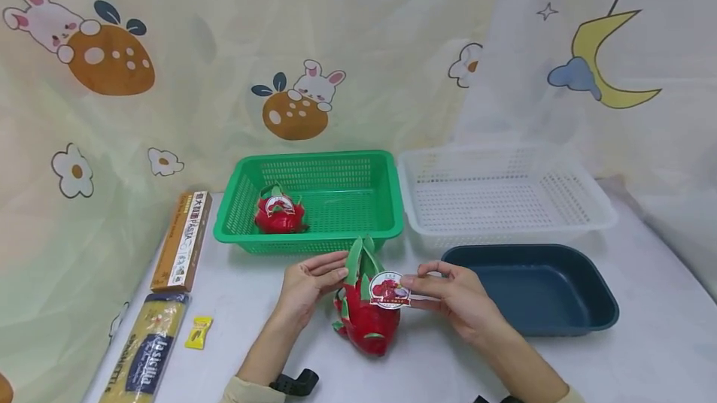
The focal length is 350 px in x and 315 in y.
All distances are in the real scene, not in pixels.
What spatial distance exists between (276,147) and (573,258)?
1.985 feet

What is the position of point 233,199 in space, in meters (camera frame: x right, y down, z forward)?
(-0.253, -0.004, 0.689)

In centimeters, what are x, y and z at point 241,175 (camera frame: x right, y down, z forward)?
(-25.7, -6.5, 75.2)

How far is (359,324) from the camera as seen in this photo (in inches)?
20.59

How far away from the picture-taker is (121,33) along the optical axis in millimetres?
524

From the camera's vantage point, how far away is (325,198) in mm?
820

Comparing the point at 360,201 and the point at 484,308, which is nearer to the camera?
the point at 484,308

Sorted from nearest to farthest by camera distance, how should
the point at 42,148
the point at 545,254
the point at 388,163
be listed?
the point at 42,148
the point at 545,254
the point at 388,163

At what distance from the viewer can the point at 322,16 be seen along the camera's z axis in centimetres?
51.9

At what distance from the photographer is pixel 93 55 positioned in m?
0.53

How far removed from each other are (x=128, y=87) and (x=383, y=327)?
62.4cm

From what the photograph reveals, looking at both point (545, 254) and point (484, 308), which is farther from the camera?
point (545, 254)

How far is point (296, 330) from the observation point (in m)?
0.51

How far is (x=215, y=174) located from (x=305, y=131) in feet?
0.86

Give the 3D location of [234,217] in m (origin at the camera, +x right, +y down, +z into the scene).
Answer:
(-0.251, 0.036, 0.692)

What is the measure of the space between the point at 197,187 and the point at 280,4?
0.51m

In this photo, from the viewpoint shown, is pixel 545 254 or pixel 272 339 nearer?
pixel 272 339

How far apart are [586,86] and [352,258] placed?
53.8 cm

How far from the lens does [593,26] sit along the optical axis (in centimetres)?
55.1

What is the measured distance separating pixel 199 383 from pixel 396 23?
0.70 metres

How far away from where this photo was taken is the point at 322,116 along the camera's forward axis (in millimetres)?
683

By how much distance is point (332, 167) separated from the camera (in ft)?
2.68

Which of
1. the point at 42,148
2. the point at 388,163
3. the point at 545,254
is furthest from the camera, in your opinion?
the point at 388,163
